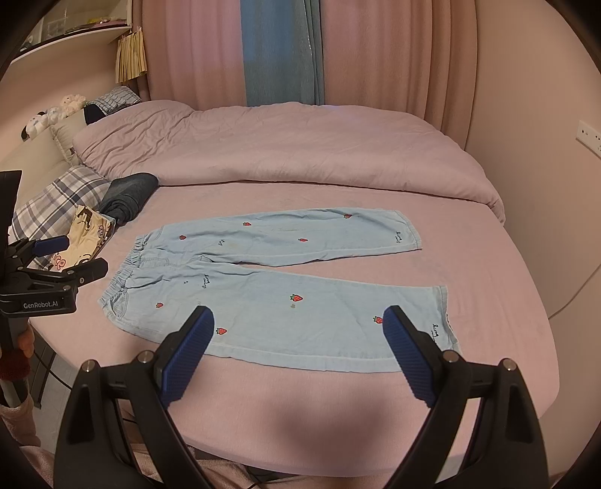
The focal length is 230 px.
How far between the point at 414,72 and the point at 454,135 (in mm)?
462

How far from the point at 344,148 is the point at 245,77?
38.22 inches

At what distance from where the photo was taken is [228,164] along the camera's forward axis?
651 millimetres

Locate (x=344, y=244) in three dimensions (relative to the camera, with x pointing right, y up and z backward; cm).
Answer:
(8.8, 0.2, -46.3)

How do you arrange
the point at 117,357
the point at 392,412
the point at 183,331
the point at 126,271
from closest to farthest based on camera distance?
the point at 183,331 < the point at 392,412 < the point at 117,357 < the point at 126,271

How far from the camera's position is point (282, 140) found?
2.438ft

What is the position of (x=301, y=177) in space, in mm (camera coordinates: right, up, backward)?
(1, 193, -637)

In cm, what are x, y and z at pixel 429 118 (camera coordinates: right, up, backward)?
(77.1, 76.3, -107.6)

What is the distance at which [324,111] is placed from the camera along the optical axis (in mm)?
984

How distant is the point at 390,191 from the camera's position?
0.609 meters

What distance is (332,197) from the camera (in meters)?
0.593

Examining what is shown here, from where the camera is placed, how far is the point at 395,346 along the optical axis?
3.98 inches

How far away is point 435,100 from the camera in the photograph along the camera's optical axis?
3.223 feet

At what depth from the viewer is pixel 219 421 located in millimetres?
229

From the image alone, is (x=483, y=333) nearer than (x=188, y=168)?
Yes

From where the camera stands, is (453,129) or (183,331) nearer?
(183,331)

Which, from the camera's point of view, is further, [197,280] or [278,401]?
[197,280]

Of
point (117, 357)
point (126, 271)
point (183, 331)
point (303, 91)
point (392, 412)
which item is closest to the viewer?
point (183, 331)

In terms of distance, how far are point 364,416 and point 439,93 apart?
4.931 ft

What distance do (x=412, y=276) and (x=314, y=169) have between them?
15.45 inches

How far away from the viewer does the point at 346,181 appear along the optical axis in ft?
2.036

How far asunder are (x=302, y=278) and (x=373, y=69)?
47.90 inches

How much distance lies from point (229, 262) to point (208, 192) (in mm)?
326
